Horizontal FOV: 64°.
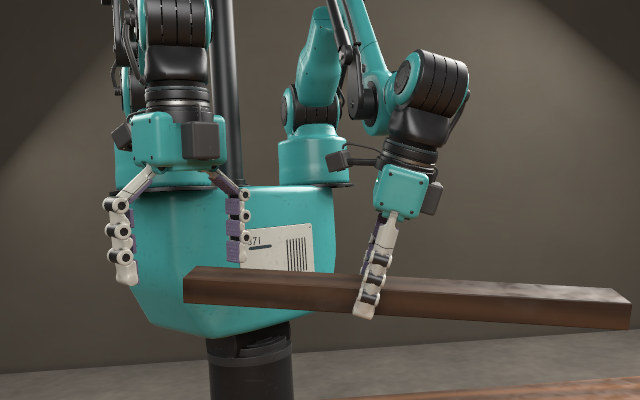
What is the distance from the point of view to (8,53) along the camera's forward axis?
8.385ft

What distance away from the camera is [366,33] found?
68.9cm

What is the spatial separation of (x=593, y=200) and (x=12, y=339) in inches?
119.86

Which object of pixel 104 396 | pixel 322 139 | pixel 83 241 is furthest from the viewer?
pixel 83 241

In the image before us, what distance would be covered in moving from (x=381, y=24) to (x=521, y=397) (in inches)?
85.43

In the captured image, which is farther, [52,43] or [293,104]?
[52,43]

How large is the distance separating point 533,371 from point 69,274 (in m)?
2.222

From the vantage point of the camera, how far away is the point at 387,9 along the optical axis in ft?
8.577

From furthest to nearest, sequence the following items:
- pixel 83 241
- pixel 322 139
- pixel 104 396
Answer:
pixel 83 241 → pixel 104 396 → pixel 322 139

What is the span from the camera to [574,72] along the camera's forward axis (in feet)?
8.660

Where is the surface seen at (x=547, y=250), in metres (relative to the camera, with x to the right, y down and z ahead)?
(1.178, 0.261, 2.627)

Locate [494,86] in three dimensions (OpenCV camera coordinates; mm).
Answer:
(903, -588, 2627)

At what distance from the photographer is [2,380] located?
2.436m

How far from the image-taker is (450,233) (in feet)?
8.572

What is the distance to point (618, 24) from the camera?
2.649m

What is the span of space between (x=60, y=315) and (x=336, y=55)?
7.393 feet

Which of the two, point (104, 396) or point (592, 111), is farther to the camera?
point (592, 111)

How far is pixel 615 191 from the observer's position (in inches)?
103.94

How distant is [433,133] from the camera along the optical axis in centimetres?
54.8

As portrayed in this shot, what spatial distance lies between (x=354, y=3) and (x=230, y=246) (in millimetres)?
394

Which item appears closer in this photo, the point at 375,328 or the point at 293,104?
the point at 293,104

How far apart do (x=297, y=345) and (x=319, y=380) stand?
43.5 centimetres

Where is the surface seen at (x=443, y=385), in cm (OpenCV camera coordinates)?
(49.2, 73.9, 202.1)
